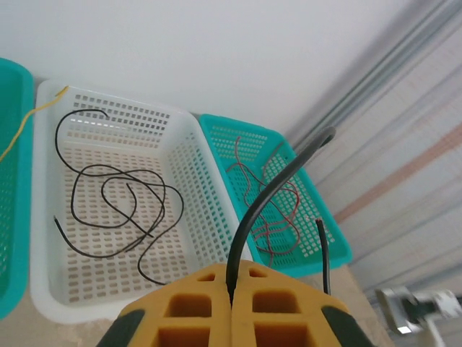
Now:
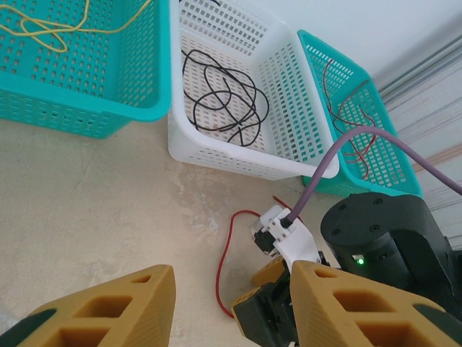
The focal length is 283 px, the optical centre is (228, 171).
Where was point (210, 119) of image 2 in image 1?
[113, 240]
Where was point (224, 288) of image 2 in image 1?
out of view
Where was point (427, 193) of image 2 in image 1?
[364, 235]
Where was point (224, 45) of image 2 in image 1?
[125, 145]
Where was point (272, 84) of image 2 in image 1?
[182, 175]
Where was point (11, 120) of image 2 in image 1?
out of view
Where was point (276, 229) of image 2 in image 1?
out of view
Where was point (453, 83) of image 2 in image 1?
[359, 128]
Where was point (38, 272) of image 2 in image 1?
out of view
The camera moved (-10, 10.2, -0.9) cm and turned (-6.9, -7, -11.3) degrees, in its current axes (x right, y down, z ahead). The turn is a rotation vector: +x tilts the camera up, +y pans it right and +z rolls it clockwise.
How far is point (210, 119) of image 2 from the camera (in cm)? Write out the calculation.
Match in image 1: (113, 240)
Lens distortion: small
Corrected for the turn = (113, 240) rotated by (6.9, 7, 11.3) degrees = (146, 184)
Parallax in y = 184 - 119 = 65 px
Pixels from centre = 184 - 171 = 13 px
Depth = (focal length * move down - pixels from centre * move ahead) / parallax = (283 * 10.2 - 13 * (-0.9)) / 65 = (2886.6 - (-11.7)) / 65 = 2898.3 / 65 = 44.6 cm
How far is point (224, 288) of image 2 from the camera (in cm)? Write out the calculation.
Match in image 1: out of view, so can't triangulate
Depth: about 34.2 cm
